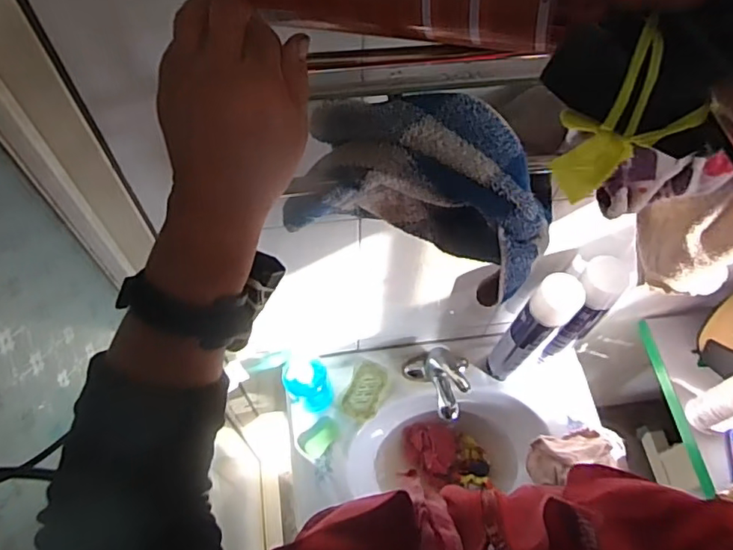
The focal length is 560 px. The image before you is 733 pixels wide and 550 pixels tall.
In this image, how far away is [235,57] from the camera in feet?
0.989

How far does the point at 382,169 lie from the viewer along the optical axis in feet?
1.416

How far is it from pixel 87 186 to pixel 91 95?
101 mm

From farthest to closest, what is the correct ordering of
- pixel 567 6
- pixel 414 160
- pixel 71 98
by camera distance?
pixel 71 98 → pixel 414 160 → pixel 567 6

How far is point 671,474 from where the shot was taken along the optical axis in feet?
5.116

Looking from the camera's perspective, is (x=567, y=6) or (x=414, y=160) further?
(x=414, y=160)

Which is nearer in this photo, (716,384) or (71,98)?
(71,98)

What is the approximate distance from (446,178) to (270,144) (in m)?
0.157

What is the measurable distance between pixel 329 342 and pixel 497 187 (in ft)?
2.238

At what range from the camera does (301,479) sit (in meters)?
0.998

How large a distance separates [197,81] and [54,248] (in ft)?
1.071

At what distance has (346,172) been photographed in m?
0.451

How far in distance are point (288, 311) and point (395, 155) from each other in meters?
0.661

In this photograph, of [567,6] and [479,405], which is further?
[479,405]

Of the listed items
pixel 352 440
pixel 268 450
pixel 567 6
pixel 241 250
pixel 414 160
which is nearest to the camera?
pixel 567 6

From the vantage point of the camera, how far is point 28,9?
408 mm

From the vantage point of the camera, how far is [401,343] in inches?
41.21

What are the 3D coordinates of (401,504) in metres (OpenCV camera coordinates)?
(0.020, 0.130, 0.318)

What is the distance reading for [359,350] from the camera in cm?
105.9

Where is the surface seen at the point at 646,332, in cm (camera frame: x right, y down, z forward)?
(54.3, 11.1, 109.1)

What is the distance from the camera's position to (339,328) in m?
1.054

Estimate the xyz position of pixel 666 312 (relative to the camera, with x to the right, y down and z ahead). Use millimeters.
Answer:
(572, 72, 1072)

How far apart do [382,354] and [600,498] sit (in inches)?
29.03
